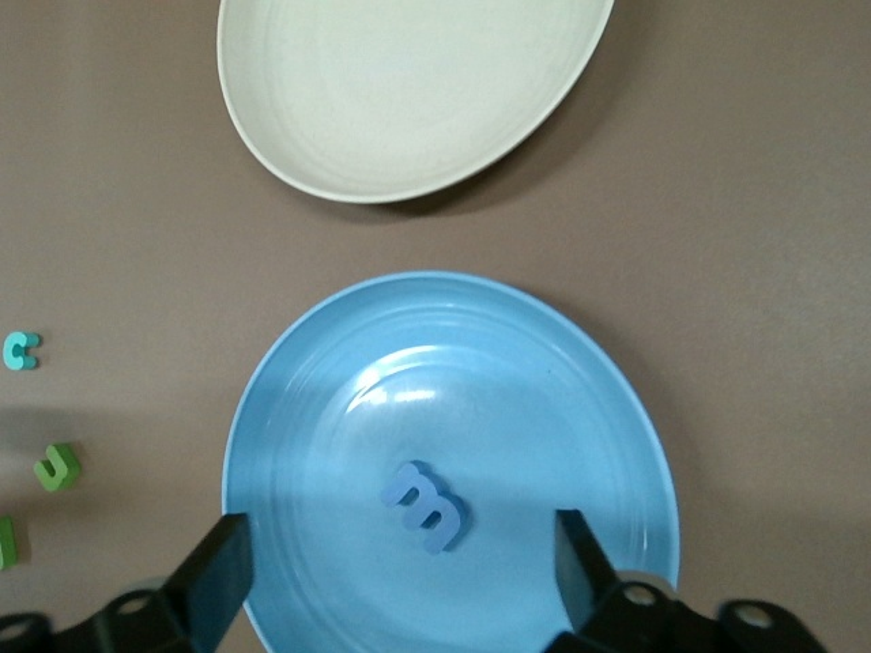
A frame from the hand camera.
| the blue plate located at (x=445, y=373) depth along approach from the jaw tips (cm) | 8 |
| the blue plate lateral side vs the fingertips | right |
